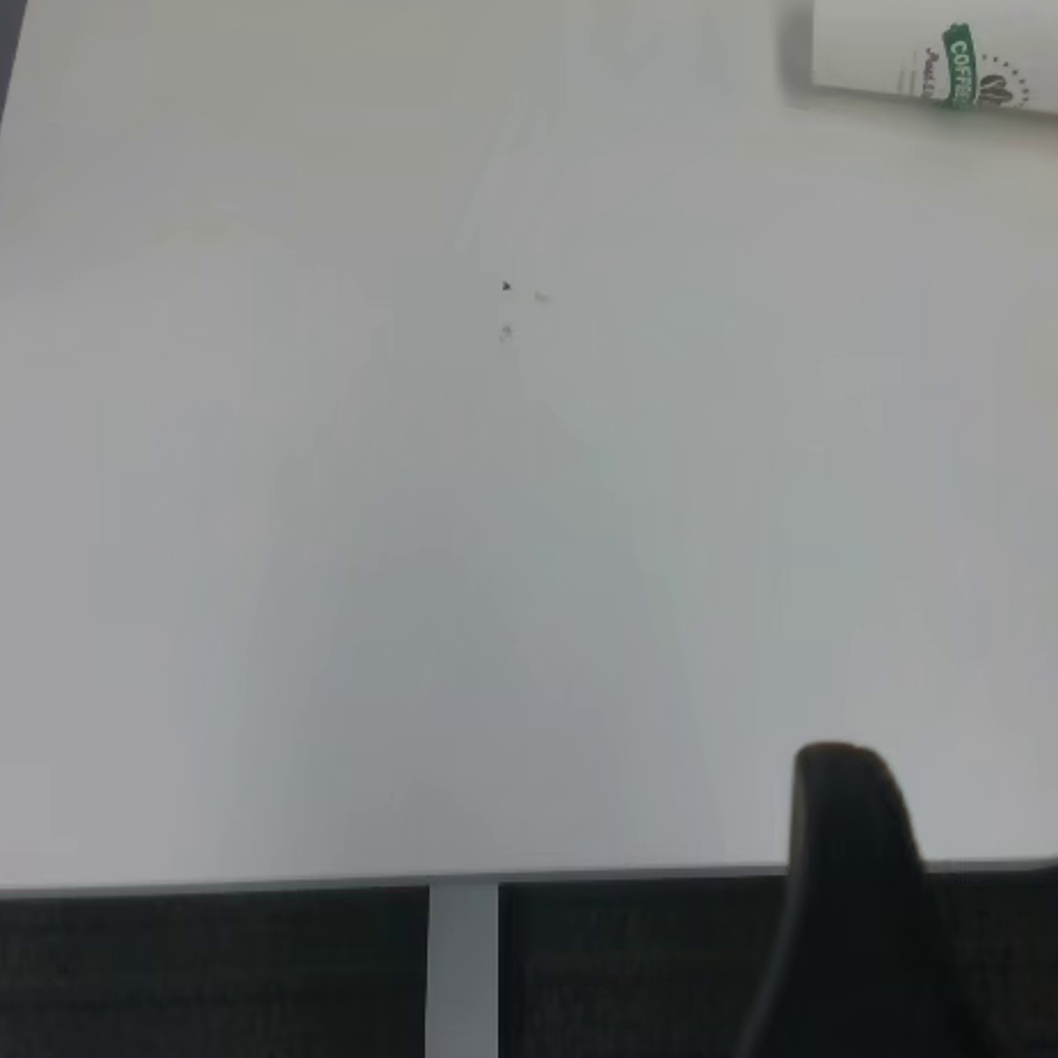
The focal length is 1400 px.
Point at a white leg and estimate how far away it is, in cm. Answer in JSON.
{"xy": [465, 910], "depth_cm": 139.1}
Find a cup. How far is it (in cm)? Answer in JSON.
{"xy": [963, 35], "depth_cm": 55.5}
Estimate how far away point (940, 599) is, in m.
0.503
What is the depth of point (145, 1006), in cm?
136.9
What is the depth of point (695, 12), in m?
0.622
